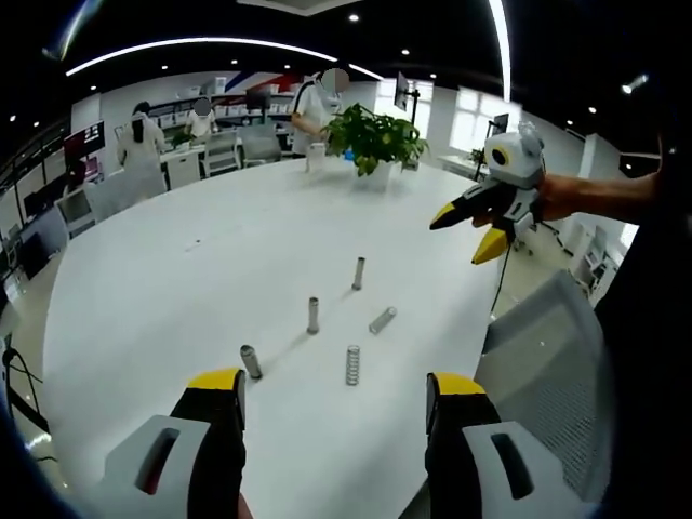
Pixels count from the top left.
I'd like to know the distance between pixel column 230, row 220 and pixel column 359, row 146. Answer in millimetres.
487 millimetres
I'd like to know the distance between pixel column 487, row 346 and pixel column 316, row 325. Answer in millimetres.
293 millimetres
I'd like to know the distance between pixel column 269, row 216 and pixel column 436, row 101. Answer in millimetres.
5746 millimetres
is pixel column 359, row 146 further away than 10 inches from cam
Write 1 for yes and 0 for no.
1
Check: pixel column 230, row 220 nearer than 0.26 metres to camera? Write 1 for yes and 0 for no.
0
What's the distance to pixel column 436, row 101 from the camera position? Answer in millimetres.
3999 millimetres
